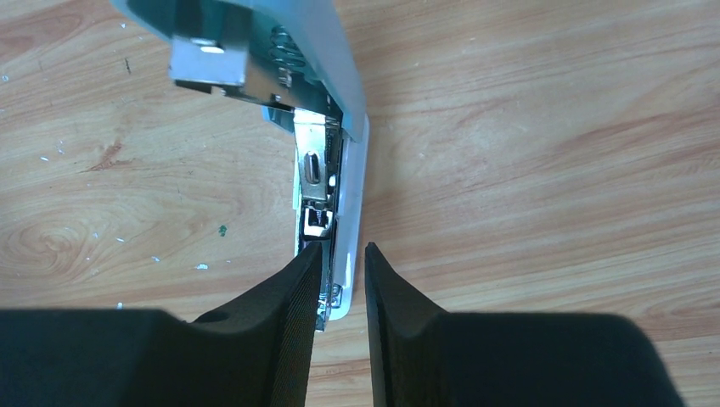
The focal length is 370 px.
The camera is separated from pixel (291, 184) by 17 centimeters.
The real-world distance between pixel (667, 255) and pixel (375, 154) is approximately 14 centimeters.
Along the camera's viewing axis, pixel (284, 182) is 17 centimeters out.
